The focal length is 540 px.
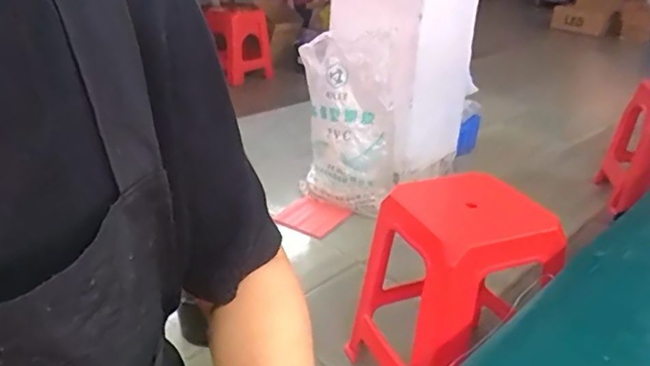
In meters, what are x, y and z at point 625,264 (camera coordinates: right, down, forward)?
(0.260, 0.071, 0.468)

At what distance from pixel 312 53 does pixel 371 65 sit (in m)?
0.230

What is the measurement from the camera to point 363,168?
1.821 metres

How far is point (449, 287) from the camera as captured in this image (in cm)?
105.9

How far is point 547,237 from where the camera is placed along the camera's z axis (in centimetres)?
98.2

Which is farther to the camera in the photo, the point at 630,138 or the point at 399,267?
the point at 630,138

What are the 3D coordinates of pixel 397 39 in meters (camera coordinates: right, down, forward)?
(0.228, -0.456, 1.714)

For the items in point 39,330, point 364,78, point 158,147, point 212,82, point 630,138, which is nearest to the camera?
point 39,330

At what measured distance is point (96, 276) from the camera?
223mm

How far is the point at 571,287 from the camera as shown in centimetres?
44.6

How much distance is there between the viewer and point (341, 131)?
184.7cm

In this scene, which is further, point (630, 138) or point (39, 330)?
point (630, 138)

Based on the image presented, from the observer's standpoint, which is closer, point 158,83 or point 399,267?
point 158,83

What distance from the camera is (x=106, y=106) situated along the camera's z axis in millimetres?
234

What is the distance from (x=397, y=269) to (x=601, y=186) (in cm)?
105.9

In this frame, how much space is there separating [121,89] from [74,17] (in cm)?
3.4

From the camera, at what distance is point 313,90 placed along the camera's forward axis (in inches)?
75.87

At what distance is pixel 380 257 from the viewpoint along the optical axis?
1.174 metres

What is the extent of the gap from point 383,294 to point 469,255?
0.298 meters

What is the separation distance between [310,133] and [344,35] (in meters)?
0.401

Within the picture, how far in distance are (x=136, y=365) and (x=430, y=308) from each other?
0.881 meters

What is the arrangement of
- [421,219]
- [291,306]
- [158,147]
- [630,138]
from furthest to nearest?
[630,138] → [421,219] → [291,306] → [158,147]

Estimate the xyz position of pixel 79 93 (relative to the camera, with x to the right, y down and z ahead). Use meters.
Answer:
(-0.102, -0.037, 0.225)
